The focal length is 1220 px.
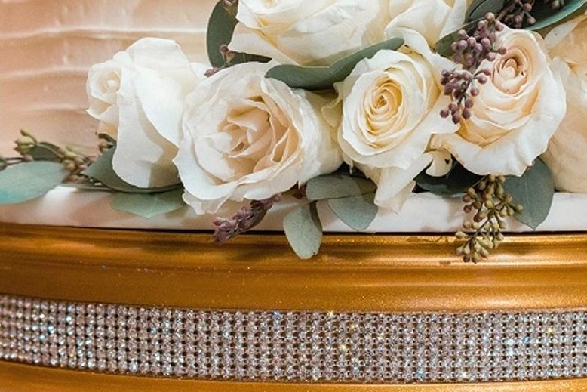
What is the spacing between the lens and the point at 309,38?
0.69 m

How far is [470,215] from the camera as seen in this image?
0.72 meters

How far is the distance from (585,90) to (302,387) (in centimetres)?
24

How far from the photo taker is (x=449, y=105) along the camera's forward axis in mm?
672

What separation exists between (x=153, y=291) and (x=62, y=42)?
214mm

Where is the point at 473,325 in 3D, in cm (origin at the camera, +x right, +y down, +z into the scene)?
(11, 8, 74)

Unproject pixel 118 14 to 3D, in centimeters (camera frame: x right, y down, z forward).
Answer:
(-12, -12, 84)

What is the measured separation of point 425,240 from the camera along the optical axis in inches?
28.5

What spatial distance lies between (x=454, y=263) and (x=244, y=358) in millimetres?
143

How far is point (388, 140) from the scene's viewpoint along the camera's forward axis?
679 millimetres

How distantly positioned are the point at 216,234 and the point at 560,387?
0.23m

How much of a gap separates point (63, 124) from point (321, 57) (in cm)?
25

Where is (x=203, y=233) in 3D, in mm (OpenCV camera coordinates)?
(-55, 23, 758)

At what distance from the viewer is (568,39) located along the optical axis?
0.71m

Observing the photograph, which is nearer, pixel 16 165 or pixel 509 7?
pixel 509 7

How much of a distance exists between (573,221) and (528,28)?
0.40 feet

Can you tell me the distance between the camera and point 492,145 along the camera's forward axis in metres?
0.68

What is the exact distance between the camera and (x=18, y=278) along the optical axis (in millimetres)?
823

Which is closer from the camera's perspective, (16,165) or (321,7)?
(321,7)

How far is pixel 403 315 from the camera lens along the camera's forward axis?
2.41 ft
